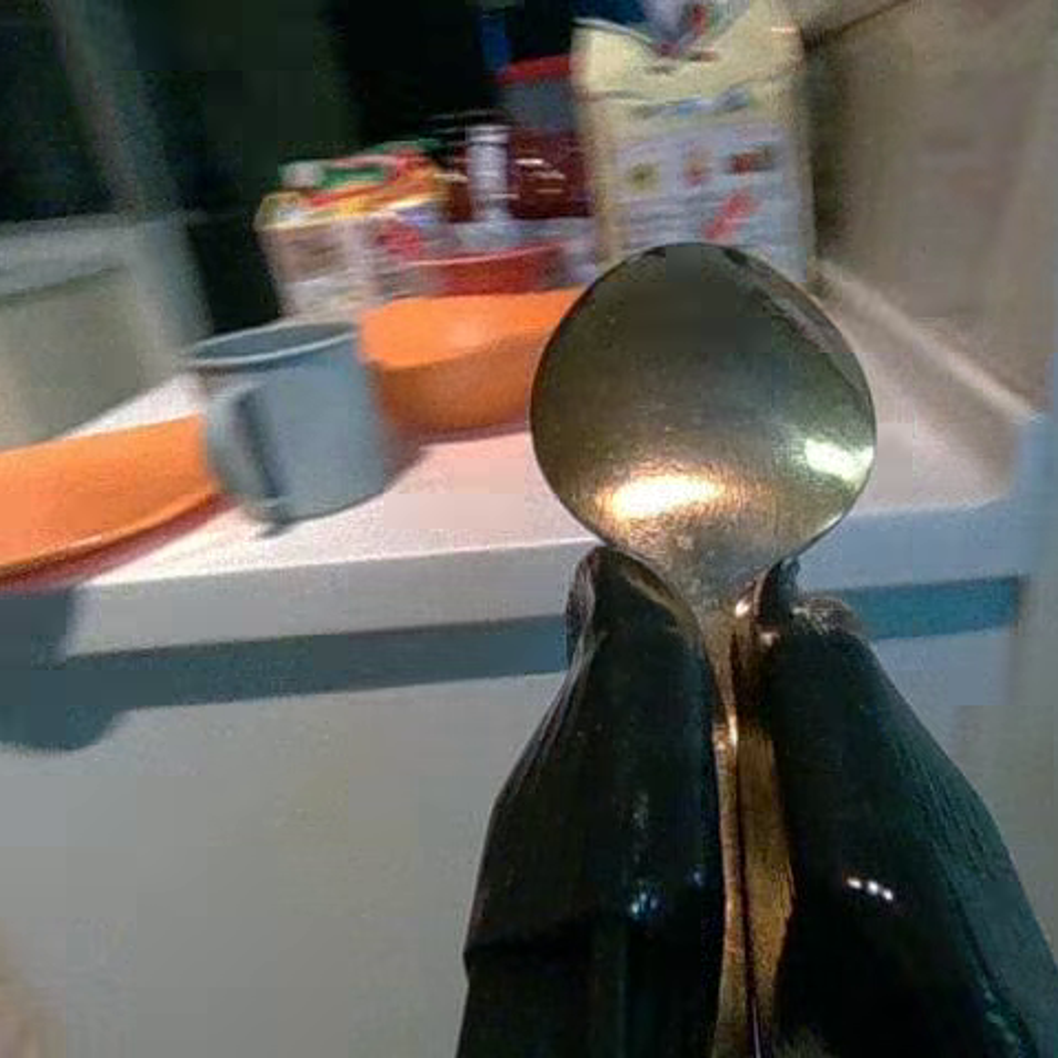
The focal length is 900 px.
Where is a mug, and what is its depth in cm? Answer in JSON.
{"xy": [294, 428], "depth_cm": 42.0}
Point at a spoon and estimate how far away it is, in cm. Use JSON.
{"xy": [706, 417], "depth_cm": 10.9}
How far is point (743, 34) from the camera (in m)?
0.63
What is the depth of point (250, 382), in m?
0.41
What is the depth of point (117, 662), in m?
0.42
